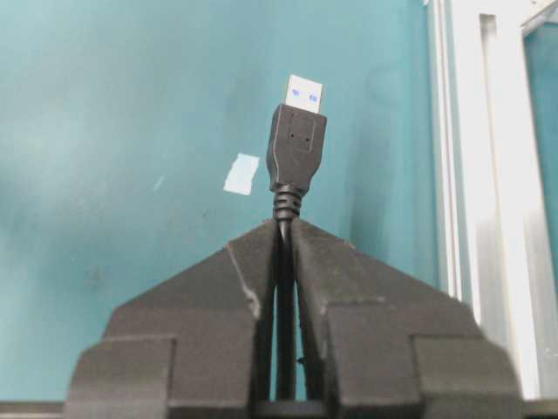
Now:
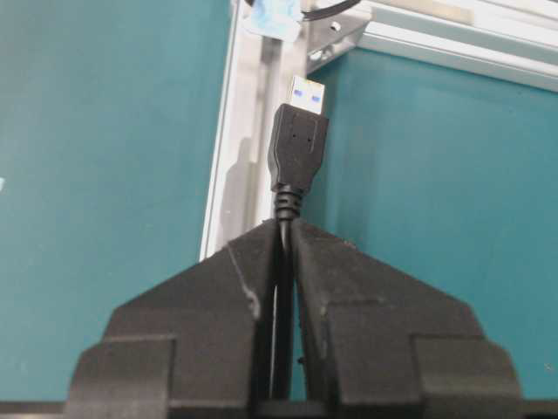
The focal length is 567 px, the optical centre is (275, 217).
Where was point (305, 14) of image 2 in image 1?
out of view
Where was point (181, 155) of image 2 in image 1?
[405, 131]
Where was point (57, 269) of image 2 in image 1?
hidden
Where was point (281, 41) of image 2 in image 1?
[493, 16]
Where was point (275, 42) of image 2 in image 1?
[484, 18]
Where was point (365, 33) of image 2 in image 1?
out of view
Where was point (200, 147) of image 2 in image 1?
[420, 123]
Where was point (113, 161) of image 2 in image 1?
[347, 138]
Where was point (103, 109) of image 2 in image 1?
[330, 94]
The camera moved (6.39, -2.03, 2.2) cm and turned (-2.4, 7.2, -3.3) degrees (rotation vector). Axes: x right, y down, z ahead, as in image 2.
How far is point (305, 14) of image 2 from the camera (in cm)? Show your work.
Match in image 1: out of view, so can't triangulate
Depth by eye ≈ 21.6 cm
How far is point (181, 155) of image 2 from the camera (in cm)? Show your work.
Match in image 1: (405, 131)
Lens distortion: small
Without the rotation = (405, 131) rotated by (2.4, -7.2, 3.3) degrees = (338, 114)
Disparity in x = 338 - 181 = 157 px
Pixels from centre = 338 - 275 = 63 px
Depth = (focal length × move right - pixels from centre × move ahead) / disparity = (567 × 6.39 - 63 × 2.2) / 157 = (3623.13 - 138.6) / 157 = 3484.53 / 157 = 22.2 cm
